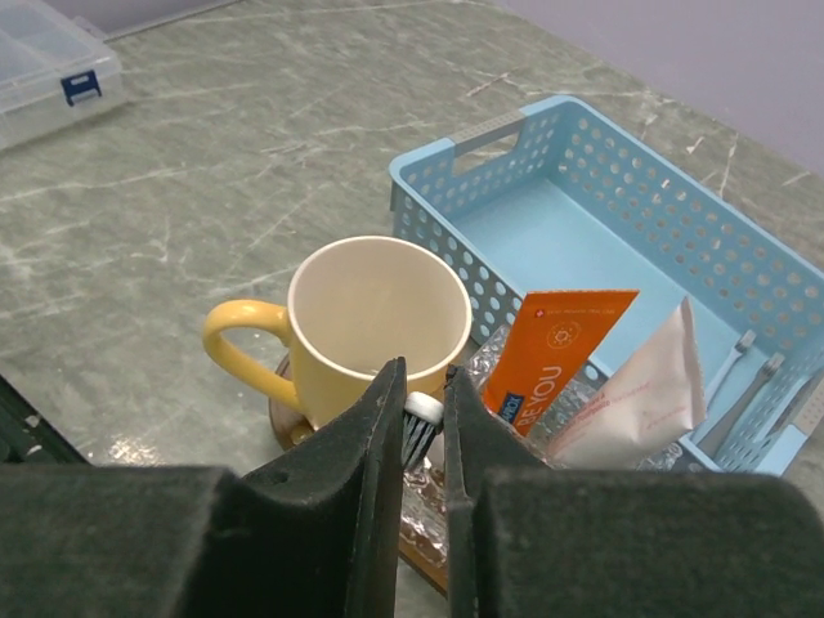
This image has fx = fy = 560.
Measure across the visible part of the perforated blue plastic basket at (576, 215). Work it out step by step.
Physical size ≈ 29.8 cm
Edges: (423, 146), (817, 422)
Size in the image = sqrt((817 - 423)^2 + (422 - 146)^2) = 481 px
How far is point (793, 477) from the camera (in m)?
0.387
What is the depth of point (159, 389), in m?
0.335
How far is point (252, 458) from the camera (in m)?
0.321
